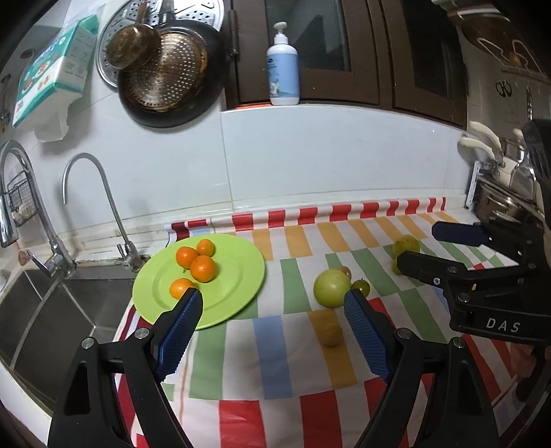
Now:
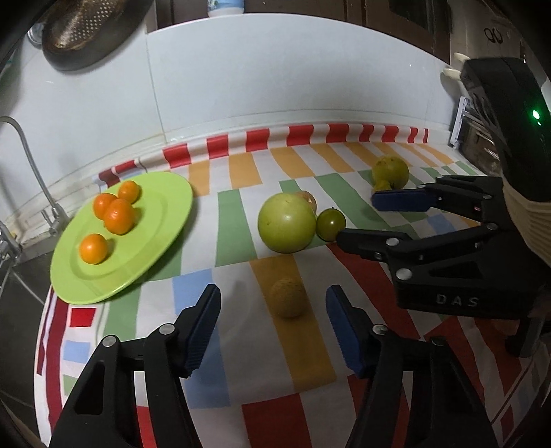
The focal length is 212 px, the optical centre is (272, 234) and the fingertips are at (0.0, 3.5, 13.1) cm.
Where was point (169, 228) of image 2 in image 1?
[248, 285]
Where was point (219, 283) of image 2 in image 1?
[287, 324]
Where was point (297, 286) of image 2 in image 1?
[336, 328]
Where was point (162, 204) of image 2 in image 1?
[238, 263]
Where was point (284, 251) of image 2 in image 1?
[329, 307]
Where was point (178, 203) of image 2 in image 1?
[253, 265]
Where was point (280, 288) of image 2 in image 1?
[326, 328]
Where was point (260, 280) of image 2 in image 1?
[313, 324]
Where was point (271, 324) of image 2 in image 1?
[320, 349]
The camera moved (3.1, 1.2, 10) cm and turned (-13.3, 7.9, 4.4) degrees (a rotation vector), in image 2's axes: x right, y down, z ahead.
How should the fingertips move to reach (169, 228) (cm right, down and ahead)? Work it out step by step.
Match in image 1: (248, 285)
Lens distortion: too large to triangulate
Depth ≈ 19.0 cm
Right of the camera ≈ -10.1 cm
Down from the camera ≈ -0.5 cm
From the fingertips = (right, down, depth) − fingertips = (-10.1, -0.5, 19.0) − (0.0, 3.5, 13.1) = (-10.1, -4.0, 5.9) cm
Is that point where the fingertips would close? no
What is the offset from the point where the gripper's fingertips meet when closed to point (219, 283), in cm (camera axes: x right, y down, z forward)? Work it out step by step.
Match in image 1: (287, 324)
Lens distortion: too large to triangulate
Depth ≈ 16.2 cm
Right of the camera ≈ -4.2 cm
Down from the camera ≈ 3.9 cm
From the fingertips = (right, down, depth) − fingertips = (-4.2, 3.9, 16.2) − (0.0, 3.5, 13.1) = (-4.2, 0.4, 3.1) cm
Is that point where the fingertips would close? no
